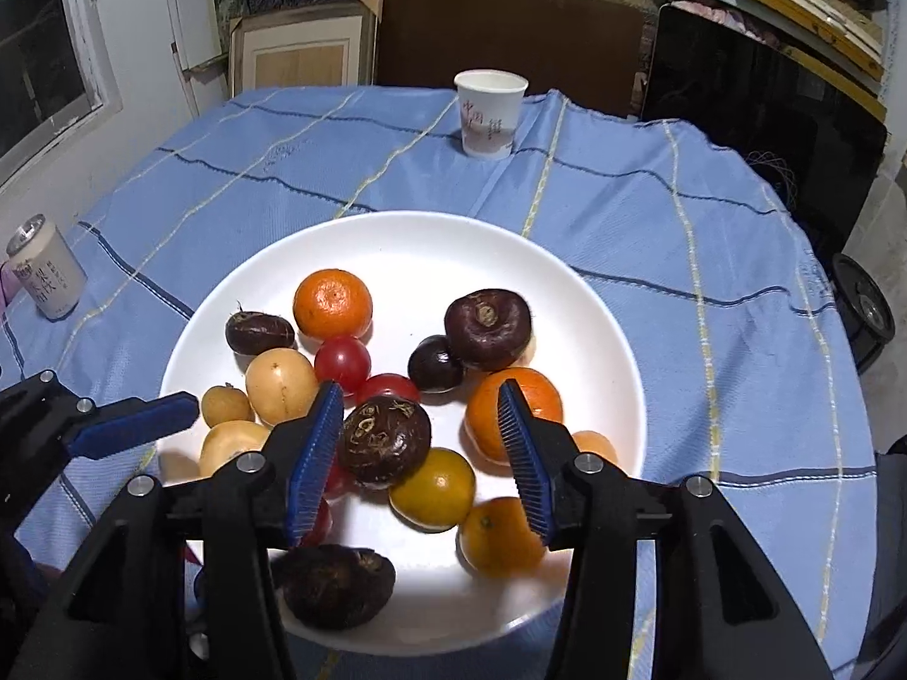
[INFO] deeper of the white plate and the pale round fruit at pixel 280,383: The white plate.
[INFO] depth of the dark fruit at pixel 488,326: 18 cm.
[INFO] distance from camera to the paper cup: 33 cm.
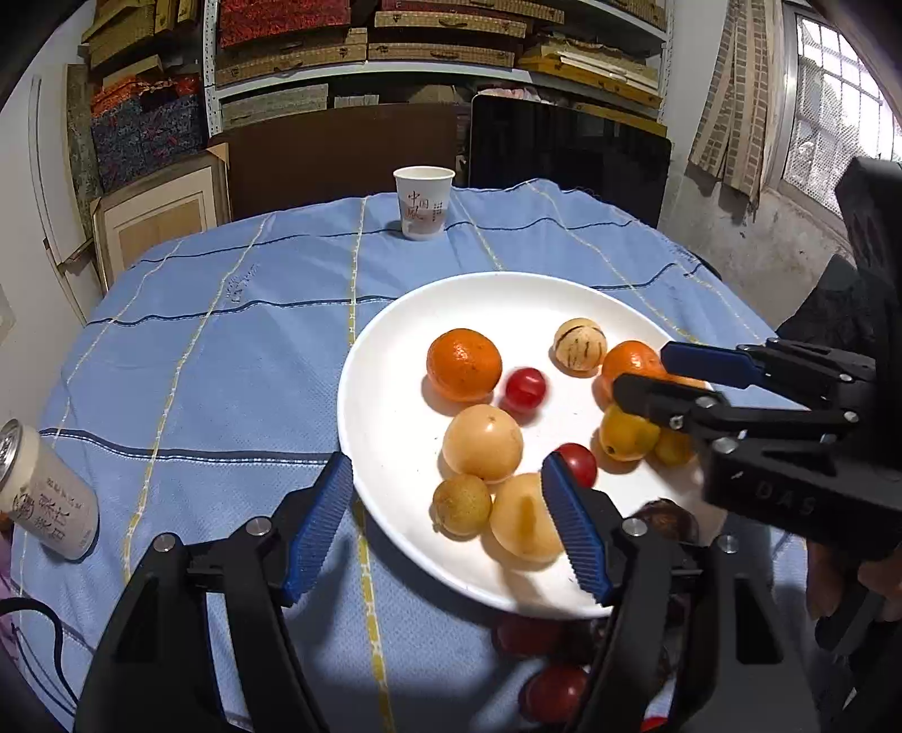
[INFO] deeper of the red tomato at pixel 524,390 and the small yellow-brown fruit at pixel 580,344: The small yellow-brown fruit.
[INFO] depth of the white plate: 19 cm.
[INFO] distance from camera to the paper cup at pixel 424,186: 35 cm.
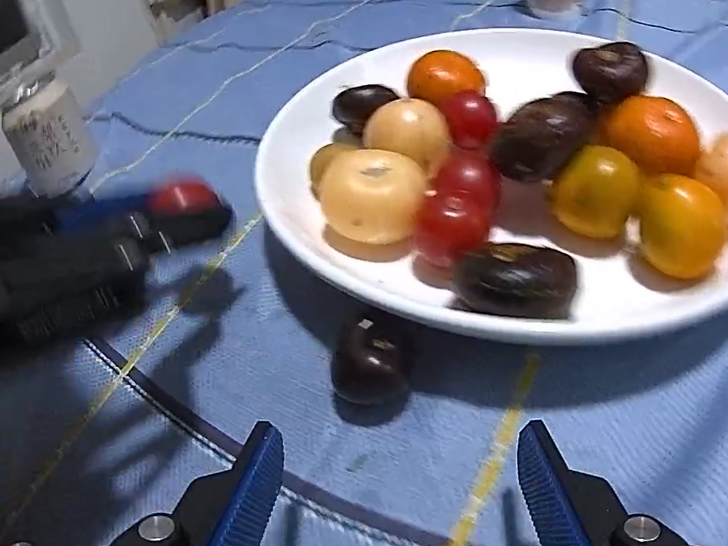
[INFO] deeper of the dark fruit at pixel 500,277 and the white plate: The white plate.
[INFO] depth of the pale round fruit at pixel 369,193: 19 cm.
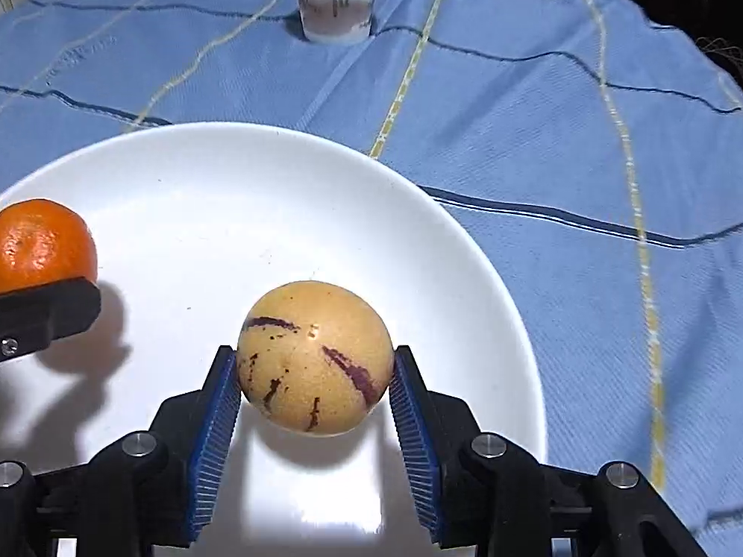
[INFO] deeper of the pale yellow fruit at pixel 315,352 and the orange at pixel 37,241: The orange.
